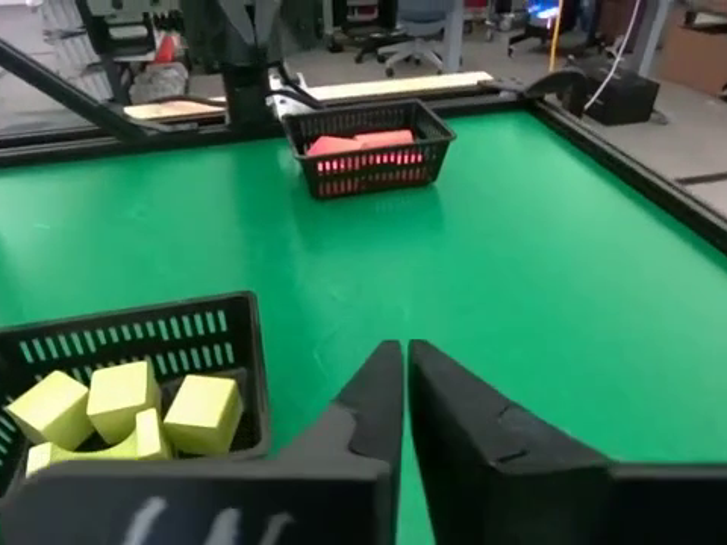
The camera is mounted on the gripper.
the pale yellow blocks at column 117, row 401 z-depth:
246 mm
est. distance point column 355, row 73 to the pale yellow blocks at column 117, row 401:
3296 mm
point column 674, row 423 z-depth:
275 mm
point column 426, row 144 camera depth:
453 mm
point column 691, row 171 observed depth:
2346 mm
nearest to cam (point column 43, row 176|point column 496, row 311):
Point column 496, row 311
